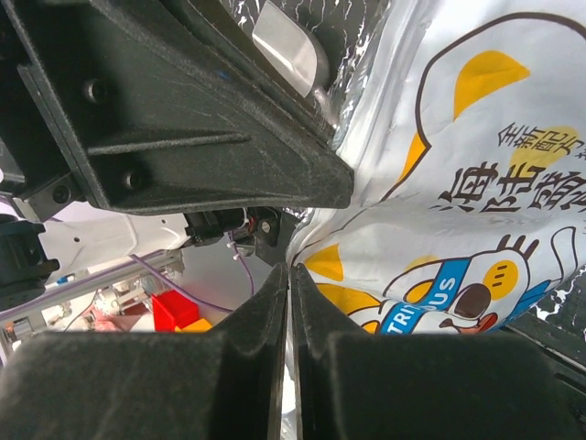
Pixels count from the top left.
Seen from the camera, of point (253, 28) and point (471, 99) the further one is point (253, 28).
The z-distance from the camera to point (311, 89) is 43.8 centimetres.
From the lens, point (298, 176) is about 10.8 centimetres away.
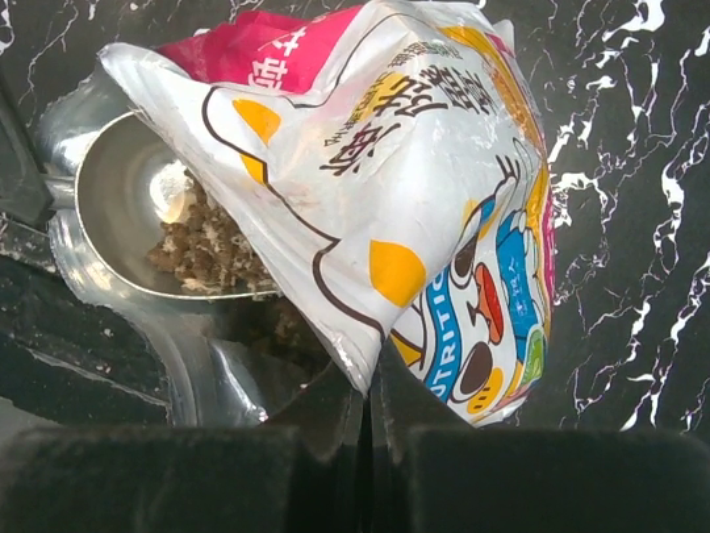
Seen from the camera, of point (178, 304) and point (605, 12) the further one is point (605, 12).
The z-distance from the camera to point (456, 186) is 14.8 centimetres.
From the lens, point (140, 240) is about 22.4 centimetres away.
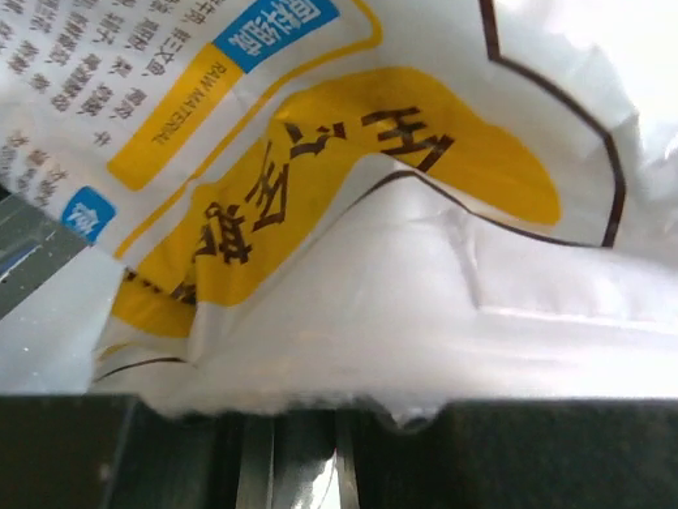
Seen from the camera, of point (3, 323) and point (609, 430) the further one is point (3, 323).
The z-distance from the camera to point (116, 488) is 3.0 centimetres.
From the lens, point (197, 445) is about 4.5 centimetres away.
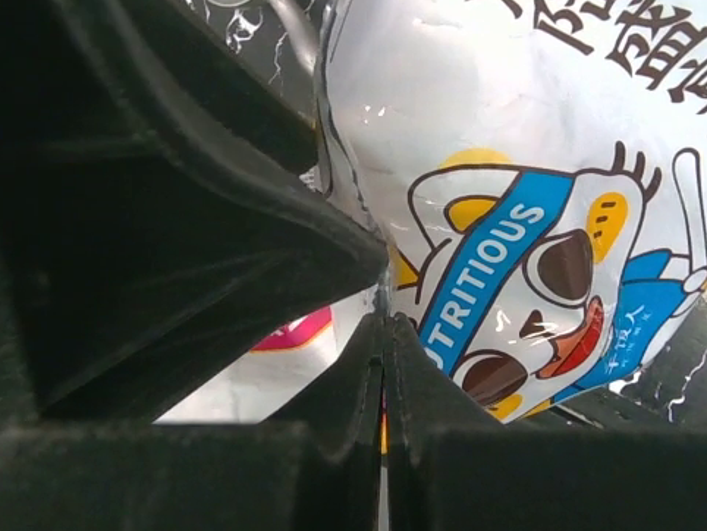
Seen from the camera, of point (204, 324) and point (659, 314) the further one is point (659, 314).
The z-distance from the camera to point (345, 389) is 9.4 centimetres.
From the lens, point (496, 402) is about 18.8 centimetres away.
